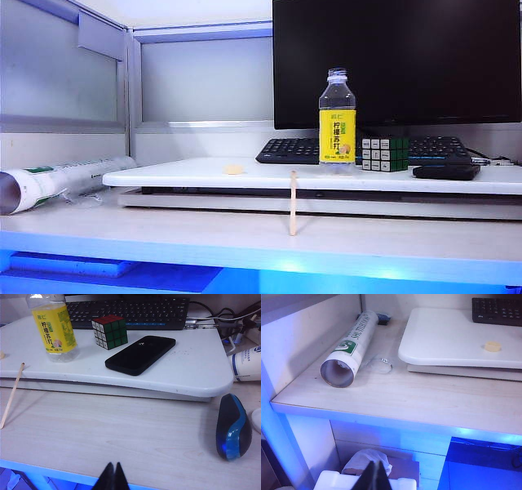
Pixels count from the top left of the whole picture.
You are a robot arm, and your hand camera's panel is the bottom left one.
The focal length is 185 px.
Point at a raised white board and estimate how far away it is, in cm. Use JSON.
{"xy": [195, 371], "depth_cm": 32.1}
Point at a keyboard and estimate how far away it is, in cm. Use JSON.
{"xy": [130, 310], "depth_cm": 56.3}
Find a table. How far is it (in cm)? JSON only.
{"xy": [122, 432], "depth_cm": 30.2}
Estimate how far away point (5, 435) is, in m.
0.32
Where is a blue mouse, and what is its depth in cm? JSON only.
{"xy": [232, 426], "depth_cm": 22.4}
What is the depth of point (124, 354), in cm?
37.8
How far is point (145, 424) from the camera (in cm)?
31.3
